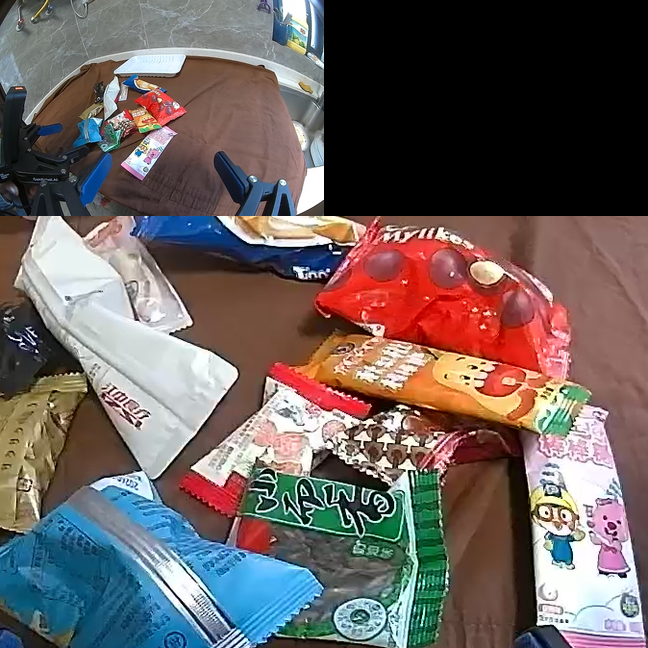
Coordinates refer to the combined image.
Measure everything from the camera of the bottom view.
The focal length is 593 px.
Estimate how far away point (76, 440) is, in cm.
24.7
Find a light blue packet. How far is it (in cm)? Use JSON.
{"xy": [131, 597], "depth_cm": 15.9}
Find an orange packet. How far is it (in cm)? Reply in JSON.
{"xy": [438, 381], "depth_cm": 22.1}
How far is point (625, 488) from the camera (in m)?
0.210
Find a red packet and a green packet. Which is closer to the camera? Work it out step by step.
Red packet: at (448, 292), depth ~ 24.2 cm
Green packet: at (363, 558), depth ~ 18.8 cm
Comparison: 18.8 < 24.2
Closer: green packet
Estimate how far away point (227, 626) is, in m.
0.160
